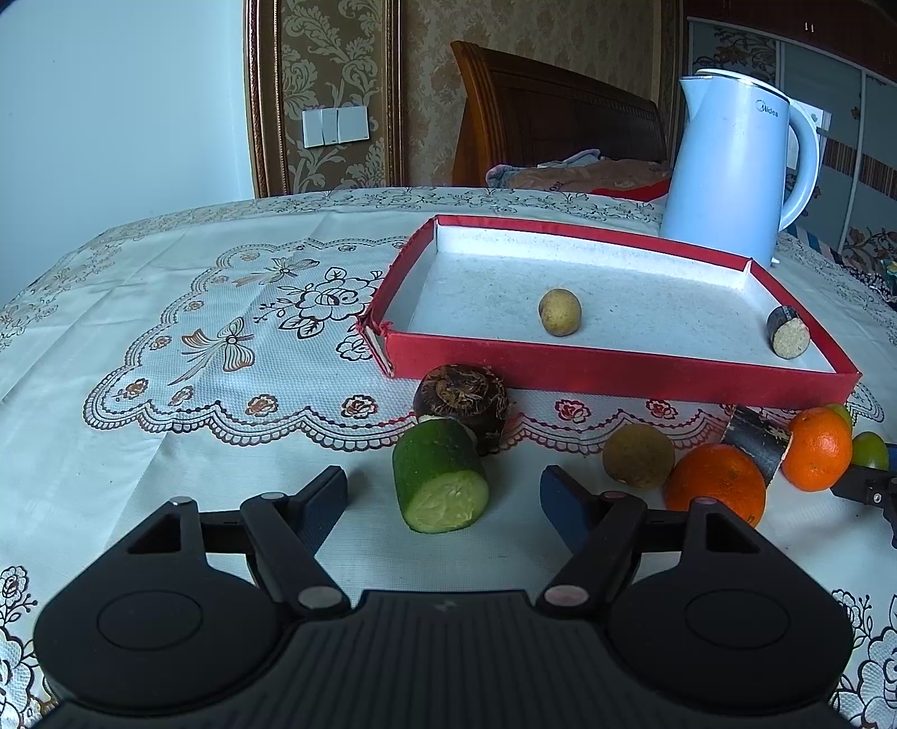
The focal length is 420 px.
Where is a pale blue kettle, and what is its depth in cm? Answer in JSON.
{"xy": [740, 169], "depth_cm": 32.4}
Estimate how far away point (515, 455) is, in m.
0.18
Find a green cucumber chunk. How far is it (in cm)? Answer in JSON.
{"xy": [440, 477], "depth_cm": 13.8}
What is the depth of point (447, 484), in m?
0.14
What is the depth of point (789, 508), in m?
0.14
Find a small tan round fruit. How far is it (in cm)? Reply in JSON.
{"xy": [559, 312], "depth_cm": 24.3}
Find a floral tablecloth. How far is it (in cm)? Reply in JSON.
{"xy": [224, 314], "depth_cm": 28.4}
